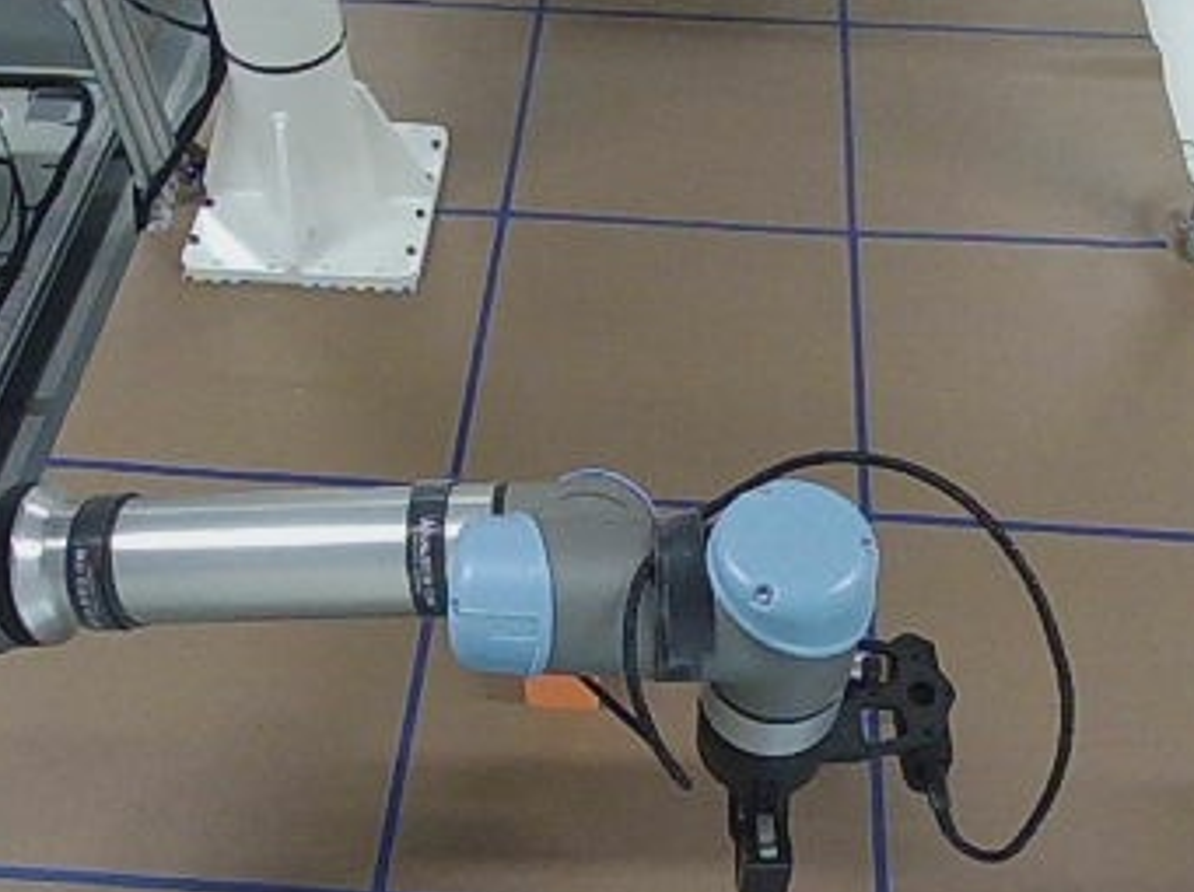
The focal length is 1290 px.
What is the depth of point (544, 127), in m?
1.570
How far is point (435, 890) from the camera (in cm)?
102.8
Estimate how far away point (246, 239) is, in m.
1.434
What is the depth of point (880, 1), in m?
1.728
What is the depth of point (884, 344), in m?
1.367
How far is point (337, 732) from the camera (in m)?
1.104
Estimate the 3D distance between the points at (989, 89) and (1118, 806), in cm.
96.4
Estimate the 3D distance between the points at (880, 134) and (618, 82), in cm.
33.5
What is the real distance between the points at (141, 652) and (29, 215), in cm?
167.7
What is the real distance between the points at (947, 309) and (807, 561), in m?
0.921
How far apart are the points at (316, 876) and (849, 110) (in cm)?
110.4
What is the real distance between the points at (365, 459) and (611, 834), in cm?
45.5
